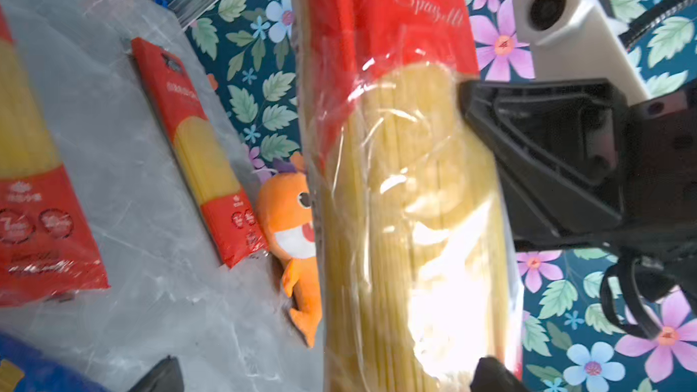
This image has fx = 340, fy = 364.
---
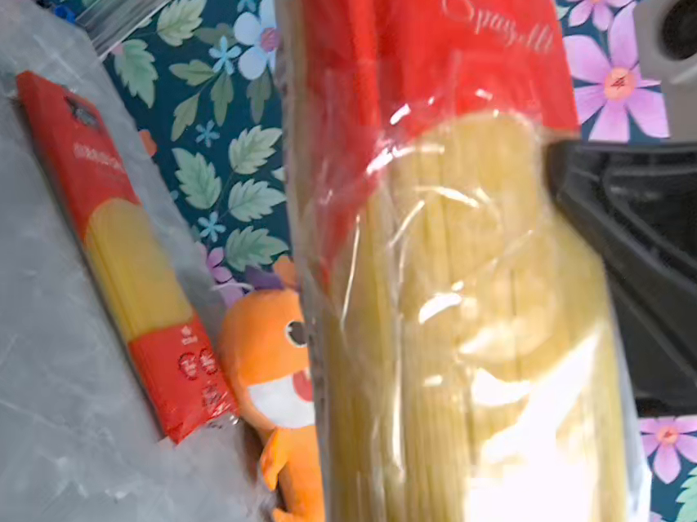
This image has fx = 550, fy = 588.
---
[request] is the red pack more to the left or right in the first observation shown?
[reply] left
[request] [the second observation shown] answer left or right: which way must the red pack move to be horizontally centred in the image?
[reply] right
